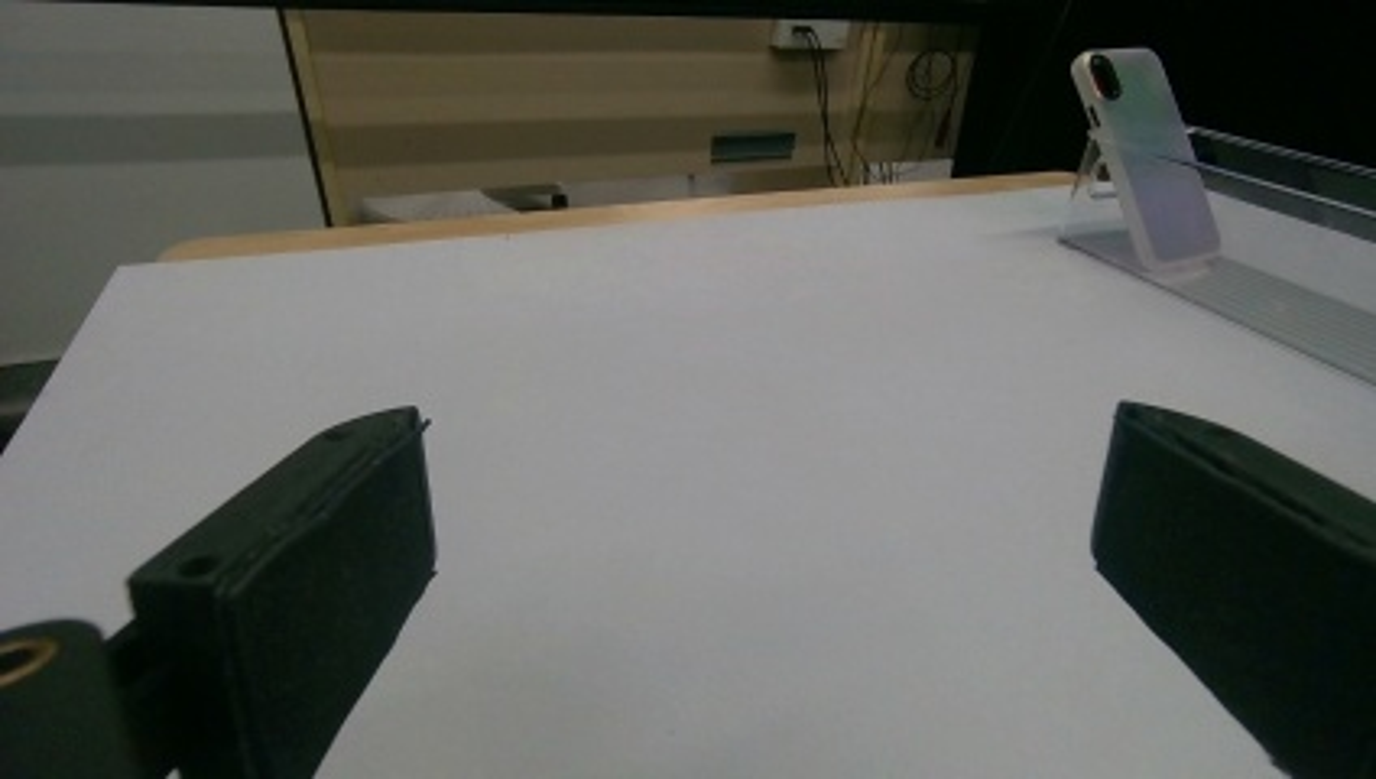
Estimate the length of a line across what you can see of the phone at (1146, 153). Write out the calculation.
Physical span ≈ 14.6 cm
Endpoints: (1109, 51), (1187, 264)
Apparent span = √((1187 − 1109)² + (264 − 51)²) = 227 px
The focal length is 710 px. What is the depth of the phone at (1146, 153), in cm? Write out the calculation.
Distance from the camera = focal length × physical span / apparent span = 710 × 14.6 / 227 = 45.7 cm
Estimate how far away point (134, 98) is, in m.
1.109
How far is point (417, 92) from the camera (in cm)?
128.9
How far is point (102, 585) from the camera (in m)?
0.195
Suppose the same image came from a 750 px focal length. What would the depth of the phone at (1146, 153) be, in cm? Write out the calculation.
Distance from the camera = focal length × physical span / apparent span = 750 × 14.6 / 227 = 48.2 cm
